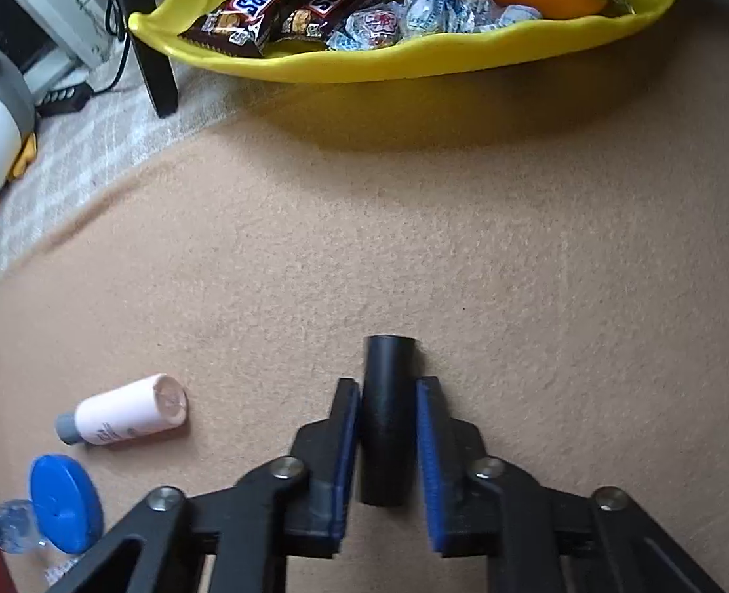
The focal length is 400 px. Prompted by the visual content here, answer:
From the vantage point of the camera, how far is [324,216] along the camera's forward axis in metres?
0.150

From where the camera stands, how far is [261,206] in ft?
0.513

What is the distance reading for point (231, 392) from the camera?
0.458 feet

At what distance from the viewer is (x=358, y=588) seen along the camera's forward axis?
4.48 inches

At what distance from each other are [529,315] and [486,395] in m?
0.030

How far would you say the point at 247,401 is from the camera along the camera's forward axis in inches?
5.42

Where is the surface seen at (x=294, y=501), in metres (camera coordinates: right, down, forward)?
(-0.015, 0.042, 0.075)

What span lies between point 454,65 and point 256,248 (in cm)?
9.8

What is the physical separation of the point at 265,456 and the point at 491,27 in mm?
180

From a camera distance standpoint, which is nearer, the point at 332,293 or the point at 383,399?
the point at 383,399

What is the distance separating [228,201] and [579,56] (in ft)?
0.577

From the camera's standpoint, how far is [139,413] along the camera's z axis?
12.4 cm

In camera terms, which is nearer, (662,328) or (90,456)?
(662,328)

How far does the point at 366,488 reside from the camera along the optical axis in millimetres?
115

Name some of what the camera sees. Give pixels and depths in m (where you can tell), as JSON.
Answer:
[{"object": "small clear bottle", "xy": [8, 529]}, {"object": "blue lid", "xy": [64, 503]}, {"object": "short black cylinder", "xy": [385, 421], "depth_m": 0.116}, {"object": "pink bottle", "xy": [130, 411], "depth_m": 0.125}, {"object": "yellow leaf-shaped dish", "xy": [320, 60], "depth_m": 0.105}]

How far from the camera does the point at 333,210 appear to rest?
15.0 centimetres

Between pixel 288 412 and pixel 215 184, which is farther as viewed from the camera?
pixel 215 184

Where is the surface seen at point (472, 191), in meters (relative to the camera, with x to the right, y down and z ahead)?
(0.039, -0.038, 0.141)
